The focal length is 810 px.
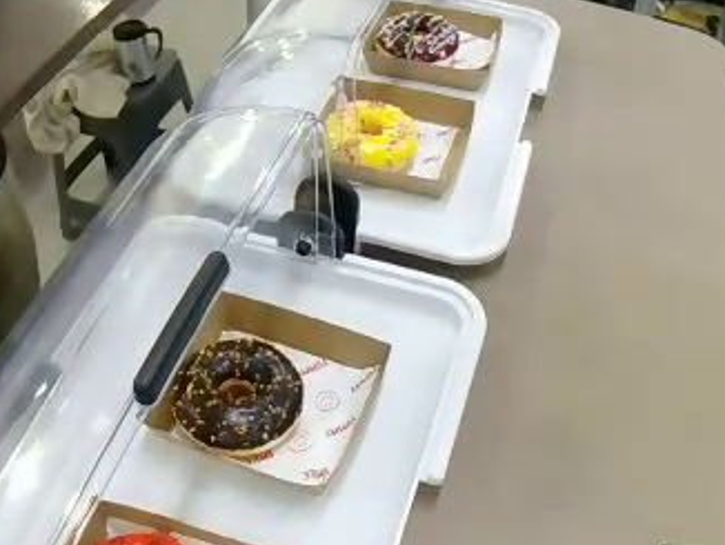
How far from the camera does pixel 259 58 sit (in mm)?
580

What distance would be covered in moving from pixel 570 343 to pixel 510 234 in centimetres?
10.8

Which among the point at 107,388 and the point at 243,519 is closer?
the point at 107,388

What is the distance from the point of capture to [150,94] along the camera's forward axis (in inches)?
66.37

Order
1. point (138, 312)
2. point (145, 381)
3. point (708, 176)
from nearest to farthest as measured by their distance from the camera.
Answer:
1. point (145, 381)
2. point (138, 312)
3. point (708, 176)

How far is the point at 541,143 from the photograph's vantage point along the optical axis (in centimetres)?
81.4

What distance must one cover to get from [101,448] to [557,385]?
0.374m

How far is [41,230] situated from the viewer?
6.284 ft

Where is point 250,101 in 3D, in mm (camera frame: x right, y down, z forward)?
(-77, -118, 542)

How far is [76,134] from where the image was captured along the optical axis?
1681 mm

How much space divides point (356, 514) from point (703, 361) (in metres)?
0.325

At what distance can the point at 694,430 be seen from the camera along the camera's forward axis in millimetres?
588

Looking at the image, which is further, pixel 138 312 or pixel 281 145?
pixel 281 145

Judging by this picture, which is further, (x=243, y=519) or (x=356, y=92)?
(x=356, y=92)

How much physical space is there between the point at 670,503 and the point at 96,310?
0.417 metres

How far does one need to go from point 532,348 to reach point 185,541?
30.9cm

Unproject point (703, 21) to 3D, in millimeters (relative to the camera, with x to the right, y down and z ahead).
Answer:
(1164, -883, 2521)

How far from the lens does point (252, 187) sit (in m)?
0.470

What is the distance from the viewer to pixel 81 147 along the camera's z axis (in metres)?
1.717

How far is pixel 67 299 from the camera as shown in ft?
1.428

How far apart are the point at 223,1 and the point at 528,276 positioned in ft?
8.461

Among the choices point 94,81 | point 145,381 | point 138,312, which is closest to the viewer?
point 145,381

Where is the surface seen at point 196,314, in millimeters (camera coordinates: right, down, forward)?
(-81, 20, 391)
